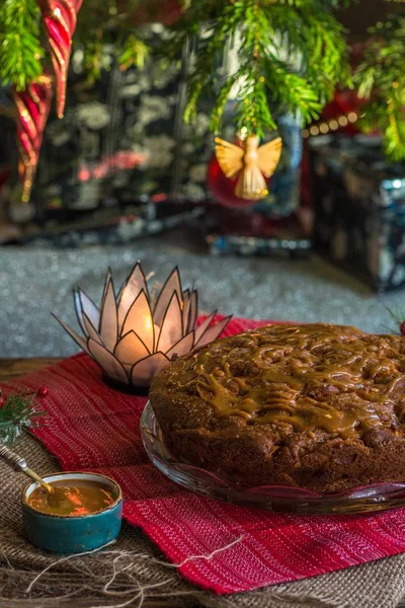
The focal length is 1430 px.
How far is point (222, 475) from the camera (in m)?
1.05
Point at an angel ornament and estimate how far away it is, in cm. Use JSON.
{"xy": [249, 164], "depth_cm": 127.0}
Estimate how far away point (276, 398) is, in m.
1.06
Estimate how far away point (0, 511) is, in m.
1.08
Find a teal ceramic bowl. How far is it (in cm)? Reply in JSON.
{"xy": [74, 525], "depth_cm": 101.2}
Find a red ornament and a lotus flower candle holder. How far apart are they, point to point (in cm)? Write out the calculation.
Red ornament: at (31, 128), depth: about 134.1 cm
Lotus flower candle holder: at (141, 327), depth: about 126.6 cm
Offset across the image: about 21.4 cm
Depth offset = 134.1 - 126.6 = 7.5 cm
Straight-line distance = sqrt(offset across the image^2 + depth offset^2) = sqrt(21.4^2 + 7.5^2) = 22.7 cm
